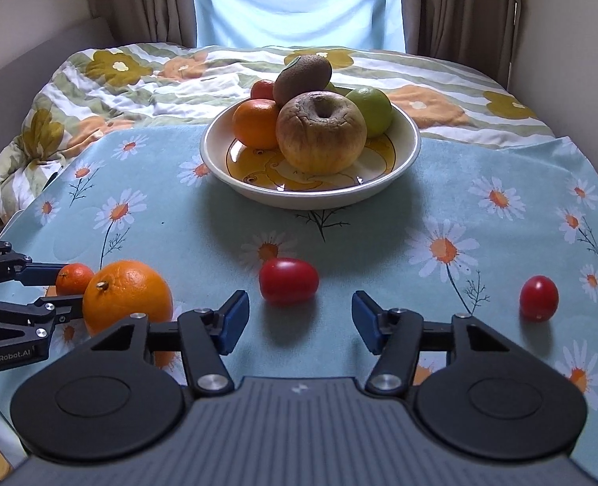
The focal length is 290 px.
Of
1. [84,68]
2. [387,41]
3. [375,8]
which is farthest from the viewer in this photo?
[387,41]

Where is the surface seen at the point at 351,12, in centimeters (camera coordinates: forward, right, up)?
(111.3, 26.3, 114.0)

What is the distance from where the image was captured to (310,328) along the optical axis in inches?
6.68

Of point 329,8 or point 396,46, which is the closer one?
point 329,8

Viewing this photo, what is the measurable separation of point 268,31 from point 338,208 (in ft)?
4.885

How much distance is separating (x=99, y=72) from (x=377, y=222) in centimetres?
125.9

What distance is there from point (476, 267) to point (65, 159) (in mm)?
1031

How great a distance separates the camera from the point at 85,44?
36.42 inches

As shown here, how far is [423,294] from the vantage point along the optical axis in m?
0.177

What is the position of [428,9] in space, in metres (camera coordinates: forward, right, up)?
(0.931, 0.602, 1.061)

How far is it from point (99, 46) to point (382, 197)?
170.4cm

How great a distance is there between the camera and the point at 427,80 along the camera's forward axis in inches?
31.83

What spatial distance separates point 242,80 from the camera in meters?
0.851

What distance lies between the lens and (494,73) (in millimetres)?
999

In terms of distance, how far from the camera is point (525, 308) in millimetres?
149

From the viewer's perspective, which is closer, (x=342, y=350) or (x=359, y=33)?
(x=342, y=350)

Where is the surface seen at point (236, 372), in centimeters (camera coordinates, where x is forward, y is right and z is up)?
(15.5, -3.5, -7.5)

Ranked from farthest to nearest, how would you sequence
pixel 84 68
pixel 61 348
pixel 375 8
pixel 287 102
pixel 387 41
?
pixel 387 41
pixel 375 8
pixel 84 68
pixel 287 102
pixel 61 348

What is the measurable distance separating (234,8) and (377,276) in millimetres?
1627

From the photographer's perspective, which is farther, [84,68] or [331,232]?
[84,68]

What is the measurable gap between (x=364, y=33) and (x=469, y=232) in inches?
57.27

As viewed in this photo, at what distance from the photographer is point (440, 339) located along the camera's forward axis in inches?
3.38

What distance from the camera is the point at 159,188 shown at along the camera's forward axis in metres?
0.261
